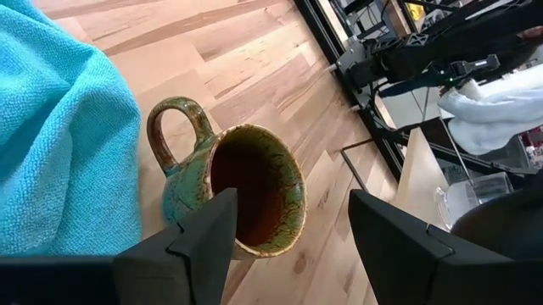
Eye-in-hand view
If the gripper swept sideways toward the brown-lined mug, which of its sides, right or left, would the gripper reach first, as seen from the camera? right
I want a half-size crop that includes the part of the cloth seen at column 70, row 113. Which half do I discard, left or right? right
